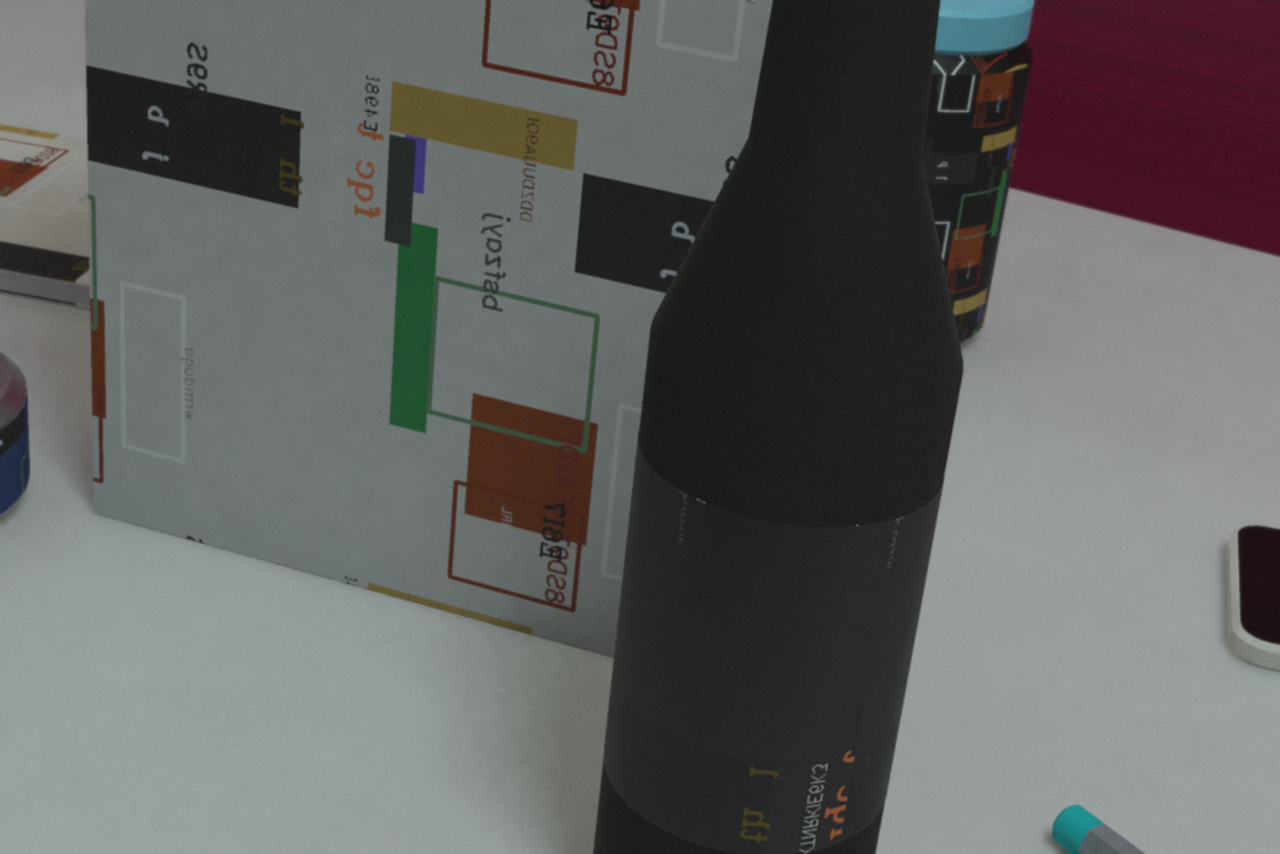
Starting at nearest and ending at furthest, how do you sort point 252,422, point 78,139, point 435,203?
1. point 435,203
2. point 252,422
3. point 78,139

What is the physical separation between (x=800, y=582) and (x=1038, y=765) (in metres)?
0.162

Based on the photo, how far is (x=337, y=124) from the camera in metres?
0.526

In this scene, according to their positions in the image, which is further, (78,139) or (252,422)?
(78,139)

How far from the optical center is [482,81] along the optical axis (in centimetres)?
50.8

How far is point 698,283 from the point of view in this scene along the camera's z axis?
0.396 metres

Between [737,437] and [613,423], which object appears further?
[613,423]

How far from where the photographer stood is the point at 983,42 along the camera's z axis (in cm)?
70.0

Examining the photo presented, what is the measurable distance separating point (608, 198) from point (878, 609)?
14.2 centimetres

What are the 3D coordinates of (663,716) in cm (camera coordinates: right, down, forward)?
(0.5, 5.7, 42.4)

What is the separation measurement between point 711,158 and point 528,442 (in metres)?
0.092

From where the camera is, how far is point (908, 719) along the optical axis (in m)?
0.550

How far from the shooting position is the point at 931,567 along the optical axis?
0.621 meters

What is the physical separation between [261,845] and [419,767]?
1.83 inches

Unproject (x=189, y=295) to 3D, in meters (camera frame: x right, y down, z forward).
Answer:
(-0.117, -0.034, 0.561)

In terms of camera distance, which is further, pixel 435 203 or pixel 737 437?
pixel 435 203

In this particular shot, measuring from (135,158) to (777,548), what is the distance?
23.3cm

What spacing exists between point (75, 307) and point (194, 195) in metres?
0.189

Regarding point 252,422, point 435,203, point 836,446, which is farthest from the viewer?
point 252,422

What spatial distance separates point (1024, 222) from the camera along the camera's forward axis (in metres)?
0.882

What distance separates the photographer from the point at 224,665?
1.777ft

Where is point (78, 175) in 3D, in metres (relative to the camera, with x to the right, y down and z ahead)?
(-0.208, -0.093, 0.802)

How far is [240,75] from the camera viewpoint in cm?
52.9
